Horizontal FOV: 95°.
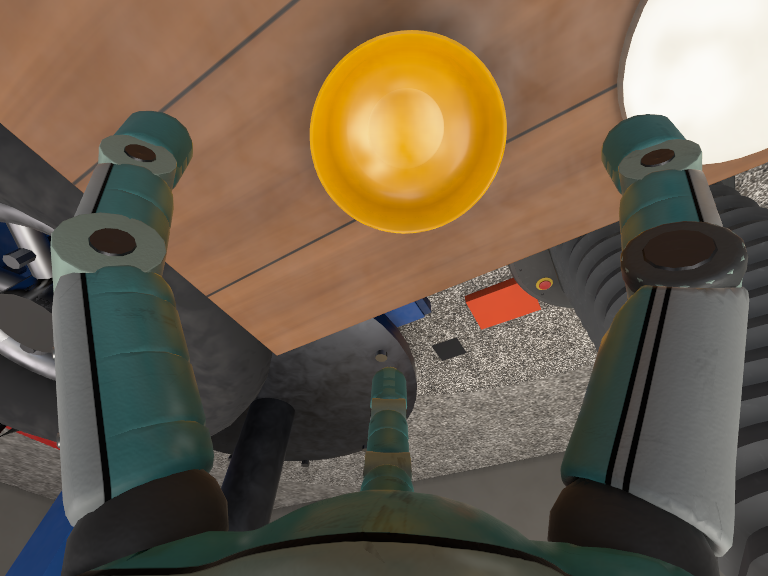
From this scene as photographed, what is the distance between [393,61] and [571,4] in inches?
4.25

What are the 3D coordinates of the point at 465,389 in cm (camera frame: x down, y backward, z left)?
(53.3, -183.9, -42.8)

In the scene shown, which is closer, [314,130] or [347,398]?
[314,130]

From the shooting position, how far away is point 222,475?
2.644 m

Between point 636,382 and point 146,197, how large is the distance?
0.335ft

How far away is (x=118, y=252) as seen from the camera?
65 millimetres

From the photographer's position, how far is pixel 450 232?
1.004 ft

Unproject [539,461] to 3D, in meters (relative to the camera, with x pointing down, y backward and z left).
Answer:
(1.133, -2.286, -1.015)

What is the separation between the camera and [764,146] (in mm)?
244

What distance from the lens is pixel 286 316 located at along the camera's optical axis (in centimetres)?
37.9

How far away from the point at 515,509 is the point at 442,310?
1567mm

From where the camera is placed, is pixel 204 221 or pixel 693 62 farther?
pixel 204 221

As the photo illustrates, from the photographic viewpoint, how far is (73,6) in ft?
0.693

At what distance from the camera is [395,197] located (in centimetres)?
26.8

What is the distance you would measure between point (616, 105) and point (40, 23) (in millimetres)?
374

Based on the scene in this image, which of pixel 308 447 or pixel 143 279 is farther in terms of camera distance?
pixel 308 447

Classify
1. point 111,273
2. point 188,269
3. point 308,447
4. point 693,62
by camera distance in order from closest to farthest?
1. point 111,273
2. point 693,62
3. point 188,269
4. point 308,447

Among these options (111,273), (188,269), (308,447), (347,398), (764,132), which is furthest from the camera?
(308,447)

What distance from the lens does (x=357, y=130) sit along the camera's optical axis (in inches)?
9.59

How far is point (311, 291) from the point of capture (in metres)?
0.355

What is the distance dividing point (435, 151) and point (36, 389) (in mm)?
1333

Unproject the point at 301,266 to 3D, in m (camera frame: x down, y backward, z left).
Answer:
(-0.021, -0.334, 0.079)

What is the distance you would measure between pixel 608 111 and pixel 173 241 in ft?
1.195
